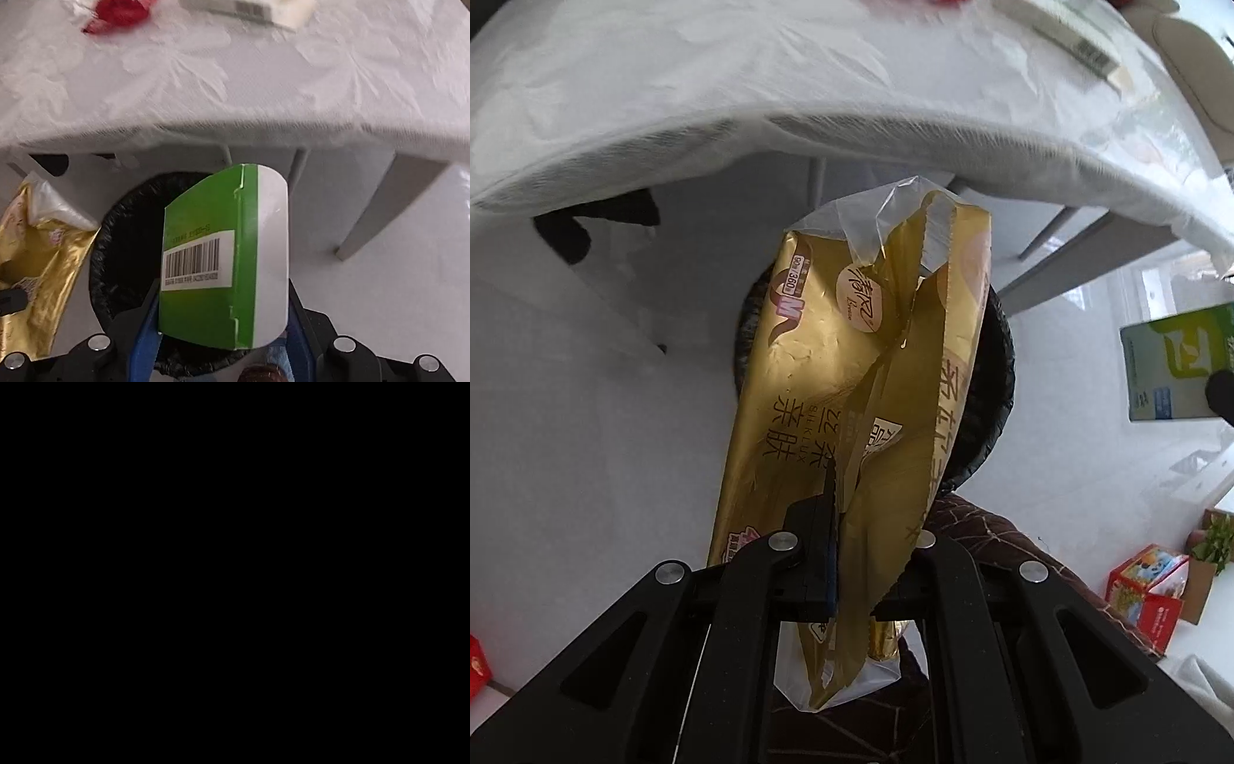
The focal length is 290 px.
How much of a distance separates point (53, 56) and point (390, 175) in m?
0.451

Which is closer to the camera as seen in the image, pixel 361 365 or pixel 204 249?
pixel 361 365

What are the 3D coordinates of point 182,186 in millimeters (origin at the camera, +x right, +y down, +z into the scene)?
(-74, -7, 416)

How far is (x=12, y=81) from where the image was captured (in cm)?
23.5

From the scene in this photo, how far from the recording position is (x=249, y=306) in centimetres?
7.1

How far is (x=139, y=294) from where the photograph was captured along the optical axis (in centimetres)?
46.0

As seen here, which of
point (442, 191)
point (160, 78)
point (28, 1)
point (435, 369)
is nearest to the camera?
point (435, 369)

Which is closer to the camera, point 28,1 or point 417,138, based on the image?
point 417,138

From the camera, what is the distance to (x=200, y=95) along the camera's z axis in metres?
0.194

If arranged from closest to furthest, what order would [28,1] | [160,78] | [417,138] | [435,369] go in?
1. [435,369]
2. [417,138]
3. [160,78]
4. [28,1]

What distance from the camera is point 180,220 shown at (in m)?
0.104

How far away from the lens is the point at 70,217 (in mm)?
200

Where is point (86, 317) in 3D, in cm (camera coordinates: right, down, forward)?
(-50.8, 42.6, 84.4)

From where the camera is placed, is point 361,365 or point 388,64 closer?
point 361,365

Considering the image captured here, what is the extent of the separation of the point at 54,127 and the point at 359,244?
26.38 inches

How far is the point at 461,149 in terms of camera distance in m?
0.178

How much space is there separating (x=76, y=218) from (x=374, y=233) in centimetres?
54.3

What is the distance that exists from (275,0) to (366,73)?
8.9 cm

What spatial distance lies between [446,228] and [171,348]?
3.273ft

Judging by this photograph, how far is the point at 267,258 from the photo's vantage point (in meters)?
0.078

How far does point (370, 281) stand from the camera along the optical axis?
32.44 inches

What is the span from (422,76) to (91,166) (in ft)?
3.584

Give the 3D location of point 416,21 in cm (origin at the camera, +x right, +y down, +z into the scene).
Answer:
(17.9, -17.3, 21.6)
